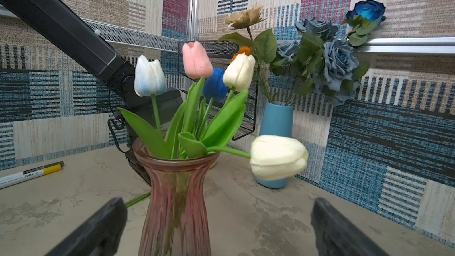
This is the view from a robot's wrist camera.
**A graduated filter darkens the photo progressively toward its bottom edge. Which of the blue vase seen at (276, 124) or the blue tulip seen at (214, 85) gets darkened more?**
the blue vase

**With two side-by-side cameras at this spot, which would have the smaller pixel offset between views: the blue vase seen at (276, 124) or the blue tulip seen at (214, 85)?**
the blue vase

**If the arm drove the camera straight at either of the blue tulip seen at (214, 85) or the blue vase seen at (276, 124) at the same speed, which would leave less time to stop before impact?**
the blue tulip

**In a Cartesian frame with y pointing up over the image, would subtracting the y of the blue tulip seen at (214, 85) from the y of the blue vase seen at (276, 124) give a negative or positive number?**
negative

